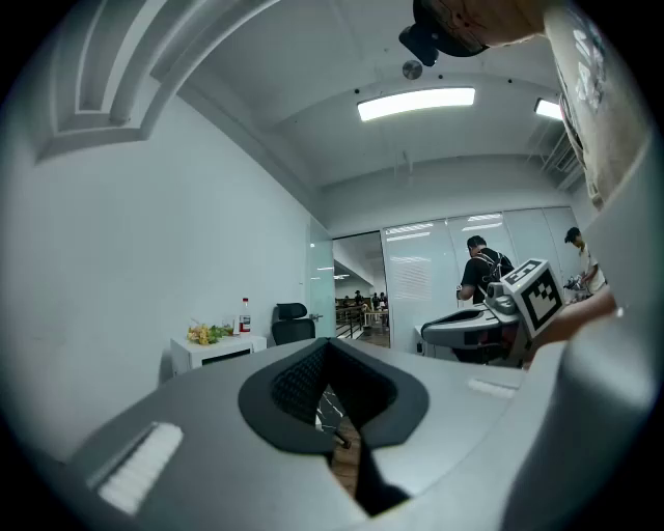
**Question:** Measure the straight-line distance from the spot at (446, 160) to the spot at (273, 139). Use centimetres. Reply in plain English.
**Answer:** Measured in 3D, the distance from the spot at (446, 160) to the spot at (273, 139) is 320 cm.

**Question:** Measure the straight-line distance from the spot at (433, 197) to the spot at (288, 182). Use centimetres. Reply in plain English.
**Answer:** Measured in 3D, the distance from the spot at (433, 197) to the spot at (288, 182) is 250 cm.

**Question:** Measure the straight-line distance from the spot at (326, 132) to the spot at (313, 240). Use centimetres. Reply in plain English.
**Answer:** Measured in 3D, the distance from the spot at (326, 132) to the spot at (313, 240) is 166 cm.

